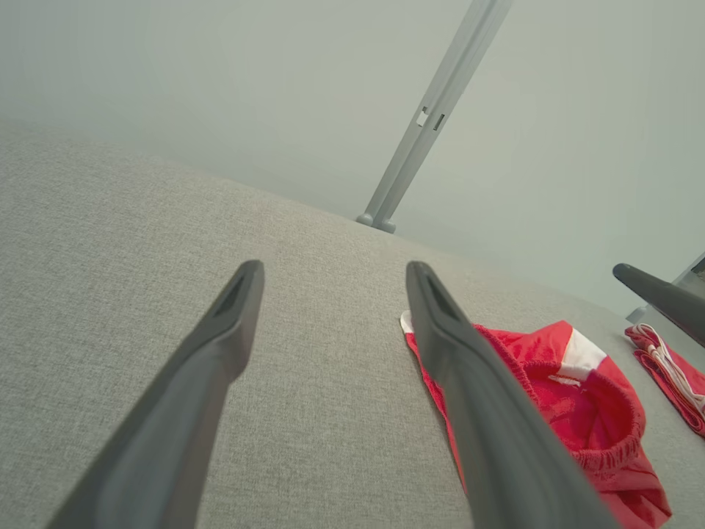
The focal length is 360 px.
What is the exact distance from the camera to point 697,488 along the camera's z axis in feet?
1.083

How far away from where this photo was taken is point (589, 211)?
2.995ft

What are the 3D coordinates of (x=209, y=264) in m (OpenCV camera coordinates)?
(-0.111, 0.000, 0.272)

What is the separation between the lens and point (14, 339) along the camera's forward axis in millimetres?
169

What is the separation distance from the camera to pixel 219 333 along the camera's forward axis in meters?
0.080

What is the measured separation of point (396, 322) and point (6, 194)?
323mm

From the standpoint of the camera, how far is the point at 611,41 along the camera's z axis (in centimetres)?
67.8

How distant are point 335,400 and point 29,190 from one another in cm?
28.2

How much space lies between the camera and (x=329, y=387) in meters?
0.235

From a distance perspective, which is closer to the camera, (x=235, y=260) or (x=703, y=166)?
(x=235, y=260)

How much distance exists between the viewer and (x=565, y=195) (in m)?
0.872

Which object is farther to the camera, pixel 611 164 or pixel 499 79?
pixel 611 164

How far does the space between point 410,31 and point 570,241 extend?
678 millimetres

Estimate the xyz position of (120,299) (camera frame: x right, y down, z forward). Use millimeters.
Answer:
(-146, 22, 214)

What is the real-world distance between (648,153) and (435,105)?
1.766 ft

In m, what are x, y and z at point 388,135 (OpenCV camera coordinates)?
(0.072, -0.257, 0.710)

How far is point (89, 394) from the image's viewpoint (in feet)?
0.552

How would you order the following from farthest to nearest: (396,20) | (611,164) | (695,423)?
(611,164) → (396,20) → (695,423)

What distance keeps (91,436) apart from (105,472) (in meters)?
0.142

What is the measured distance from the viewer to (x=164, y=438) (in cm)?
5.9

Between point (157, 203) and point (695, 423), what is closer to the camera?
point (157, 203)

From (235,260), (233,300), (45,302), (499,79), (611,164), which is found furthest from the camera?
(611,164)

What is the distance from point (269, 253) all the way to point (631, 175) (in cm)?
93.6
